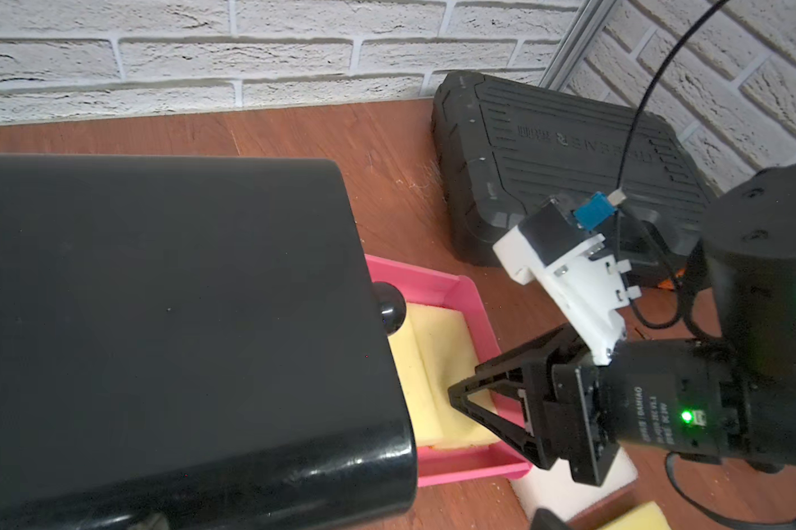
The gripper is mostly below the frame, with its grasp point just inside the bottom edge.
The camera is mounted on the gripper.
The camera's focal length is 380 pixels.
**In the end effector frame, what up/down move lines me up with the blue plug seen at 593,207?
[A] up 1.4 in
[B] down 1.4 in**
[A] up 1.4 in

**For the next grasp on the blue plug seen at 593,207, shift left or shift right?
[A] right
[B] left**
[A] right

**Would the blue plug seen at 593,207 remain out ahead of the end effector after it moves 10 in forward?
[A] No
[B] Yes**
[A] No

